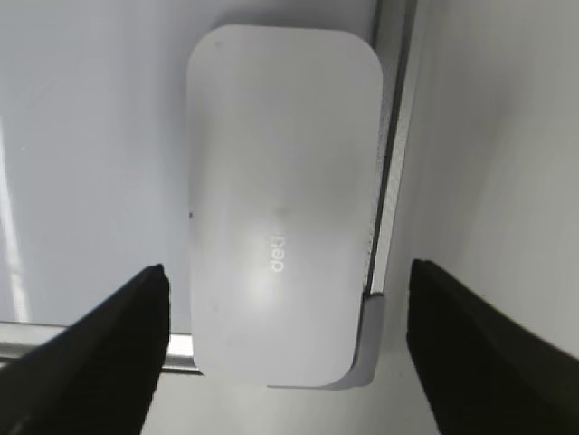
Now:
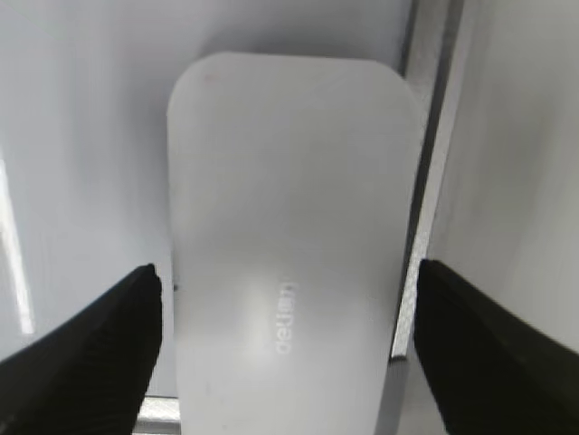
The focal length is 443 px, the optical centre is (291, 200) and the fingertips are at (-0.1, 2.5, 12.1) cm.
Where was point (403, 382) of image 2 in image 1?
[380, 317]
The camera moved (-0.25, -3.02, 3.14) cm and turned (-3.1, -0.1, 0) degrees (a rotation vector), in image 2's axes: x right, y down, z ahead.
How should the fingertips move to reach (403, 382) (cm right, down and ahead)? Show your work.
Same point in image 1: (380, 317)
Lens distortion: small
With the camera's turn undone = (380, 317) rotated by (3.1, 0.1, 0) degrees = (380, 292)
Disparity in y = 292 - 382 = -90 px
Pixels from centre = 292 - 200 = 92 px
Depth = (focal length · move down - pixels from centre · move ahead) / disparity = (443 · (-3.02) - 92 · 3.14) / (-90) = (-1337.86 - 288.88) / (-90) = -1626.74 / (-90) = 18.1 cm
Right of the camera = (x - centre x) · depth / focal length = (403 - 291) · 18.1 / 443 = 4.6 cm
Down from the camera = (y - centre y) · depth / focal length = (382 - 200) · 18.1 / 443 = 7.4 cm
From the fingertips = (right, down, depth) - fingertips = (4.6, 7.4, 18.1) - (-0.1, 2.5, 12.1) = (4.7, 4.9, 6.0) cm
Is that point where the fingertips would close? no
